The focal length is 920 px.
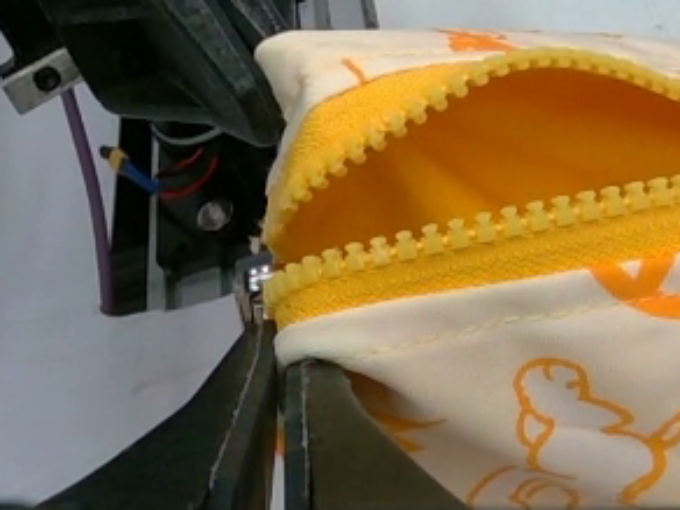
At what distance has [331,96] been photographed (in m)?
0.139

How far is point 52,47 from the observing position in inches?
8.77

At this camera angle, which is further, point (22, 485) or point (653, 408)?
point (22, 485)

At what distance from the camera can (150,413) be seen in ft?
1.368

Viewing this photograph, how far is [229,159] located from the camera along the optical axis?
479mm

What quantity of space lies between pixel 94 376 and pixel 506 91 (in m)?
0.348

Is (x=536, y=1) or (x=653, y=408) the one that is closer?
(x=653, y=408)

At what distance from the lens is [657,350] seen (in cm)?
13.0

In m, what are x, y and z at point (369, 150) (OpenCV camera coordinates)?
(0.004, -0.016, 0.137)

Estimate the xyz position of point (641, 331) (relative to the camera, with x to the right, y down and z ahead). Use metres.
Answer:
(0.042, 0.011, 0.129)

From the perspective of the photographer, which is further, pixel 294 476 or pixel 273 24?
pixel 273 24

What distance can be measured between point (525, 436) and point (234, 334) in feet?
0.986

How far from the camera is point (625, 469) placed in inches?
5.52

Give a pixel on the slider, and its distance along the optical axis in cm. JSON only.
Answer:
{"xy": [259, 285], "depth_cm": 13.8}

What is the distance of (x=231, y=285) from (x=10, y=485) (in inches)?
5.52

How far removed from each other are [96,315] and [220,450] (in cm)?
39.2

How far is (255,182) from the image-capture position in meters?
0.469

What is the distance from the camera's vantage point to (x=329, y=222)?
0.460 ft
